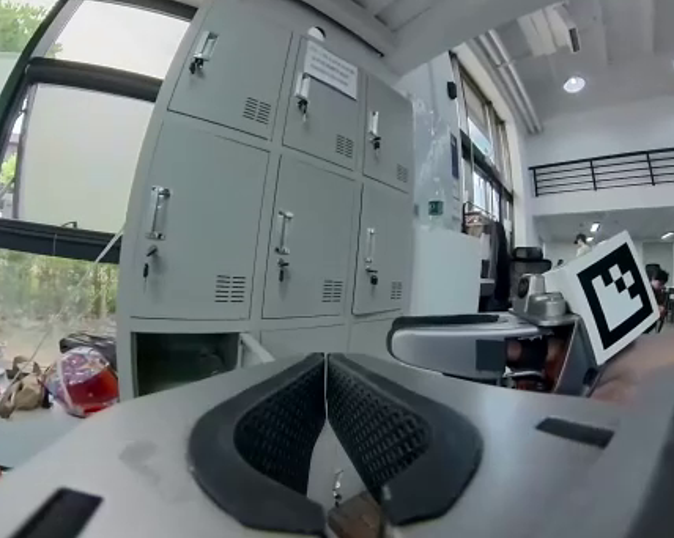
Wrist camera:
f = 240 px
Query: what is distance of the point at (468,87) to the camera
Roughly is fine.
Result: Close to 3.35 meters.
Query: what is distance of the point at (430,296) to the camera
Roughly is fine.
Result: Close to 0.96 meters.
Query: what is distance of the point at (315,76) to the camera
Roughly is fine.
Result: Close to 0.58 meters.
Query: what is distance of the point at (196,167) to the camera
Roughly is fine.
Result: Close to 0.43 meters.
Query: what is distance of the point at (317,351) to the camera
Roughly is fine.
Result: Close to 0.67 meters.
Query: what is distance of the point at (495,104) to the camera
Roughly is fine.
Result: Close to 3.88 meters.
